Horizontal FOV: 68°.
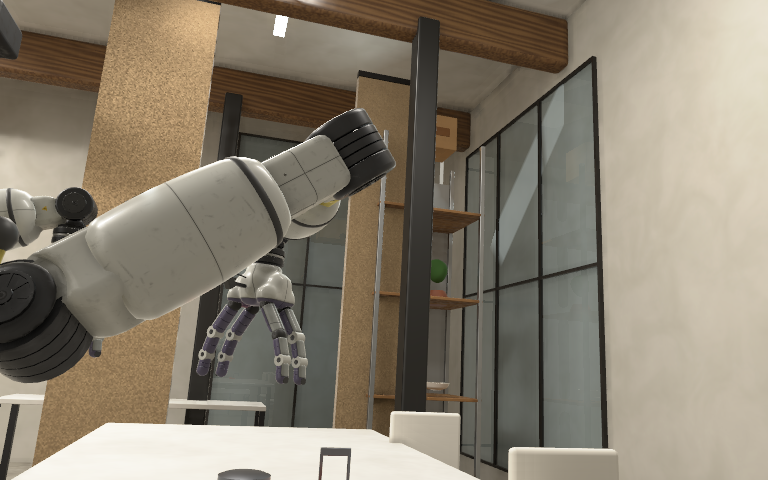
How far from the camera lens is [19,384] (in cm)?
586.8

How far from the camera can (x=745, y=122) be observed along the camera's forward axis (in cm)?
307.3

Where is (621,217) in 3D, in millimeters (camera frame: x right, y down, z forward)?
(1657, -157, 3967)

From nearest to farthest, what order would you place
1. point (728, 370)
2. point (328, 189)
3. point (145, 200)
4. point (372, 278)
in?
1. point (145, 200)
2. point (328, 189)
3. point (728, 370)
4. point (372, 278)

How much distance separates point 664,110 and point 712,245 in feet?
3.264

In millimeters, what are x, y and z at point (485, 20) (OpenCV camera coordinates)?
(836, -1808, 4685)

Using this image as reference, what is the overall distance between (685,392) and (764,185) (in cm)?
122.4

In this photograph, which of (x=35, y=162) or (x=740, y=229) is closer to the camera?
(x=740, y=229)

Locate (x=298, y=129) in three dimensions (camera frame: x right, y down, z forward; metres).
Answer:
(-1.091, -1.410, 7.255)

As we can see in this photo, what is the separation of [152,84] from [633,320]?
378.8cm

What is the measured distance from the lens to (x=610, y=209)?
4092mm

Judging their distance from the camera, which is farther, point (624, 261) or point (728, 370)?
point (624, 261)

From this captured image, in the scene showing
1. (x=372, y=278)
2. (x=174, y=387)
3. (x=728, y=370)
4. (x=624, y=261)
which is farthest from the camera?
(x=174, y=387)

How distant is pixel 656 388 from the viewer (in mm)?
3476

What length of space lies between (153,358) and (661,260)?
11.097 ft

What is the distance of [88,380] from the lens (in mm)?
3728

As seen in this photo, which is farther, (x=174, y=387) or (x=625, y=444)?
(x=174, y=387)

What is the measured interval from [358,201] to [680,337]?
8.408 feet

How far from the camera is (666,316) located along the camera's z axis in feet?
11.362

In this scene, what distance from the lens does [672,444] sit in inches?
130.24

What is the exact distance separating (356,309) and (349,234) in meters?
0.614

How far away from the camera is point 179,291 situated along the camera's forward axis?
728mm

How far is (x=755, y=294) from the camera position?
2900 mm
